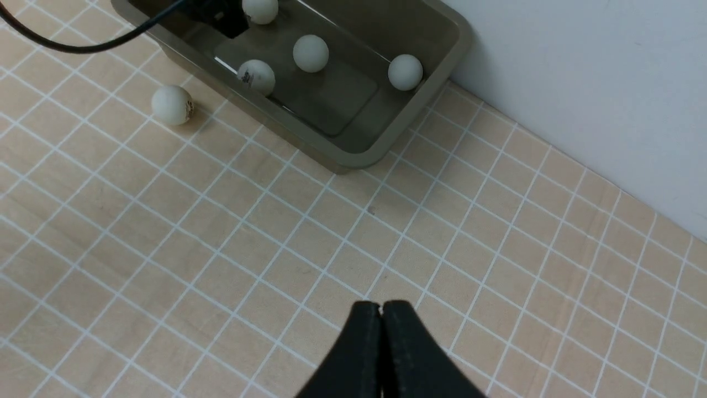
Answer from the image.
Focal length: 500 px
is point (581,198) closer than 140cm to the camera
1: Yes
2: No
1
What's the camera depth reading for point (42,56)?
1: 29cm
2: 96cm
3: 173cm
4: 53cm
4
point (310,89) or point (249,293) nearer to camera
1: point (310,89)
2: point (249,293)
2
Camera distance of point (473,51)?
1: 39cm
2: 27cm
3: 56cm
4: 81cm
3
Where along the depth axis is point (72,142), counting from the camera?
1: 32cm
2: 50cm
2
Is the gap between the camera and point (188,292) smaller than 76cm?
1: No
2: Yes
2
